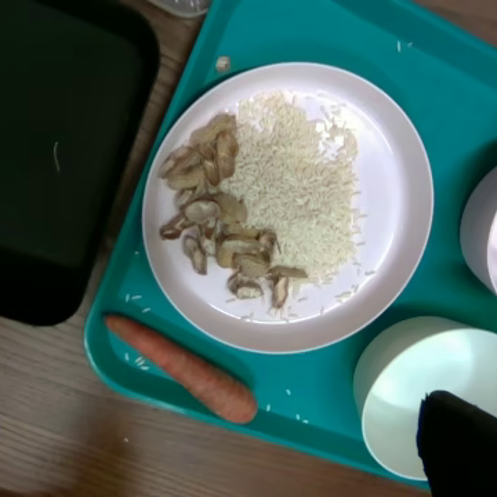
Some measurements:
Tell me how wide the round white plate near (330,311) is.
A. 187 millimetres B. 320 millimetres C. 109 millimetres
A.
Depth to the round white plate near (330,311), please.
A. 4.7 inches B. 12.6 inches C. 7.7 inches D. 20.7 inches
B.
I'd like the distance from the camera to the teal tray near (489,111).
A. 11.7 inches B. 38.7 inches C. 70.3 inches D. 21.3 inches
A.
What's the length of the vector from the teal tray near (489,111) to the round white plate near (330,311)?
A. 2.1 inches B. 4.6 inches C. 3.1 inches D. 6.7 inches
D.
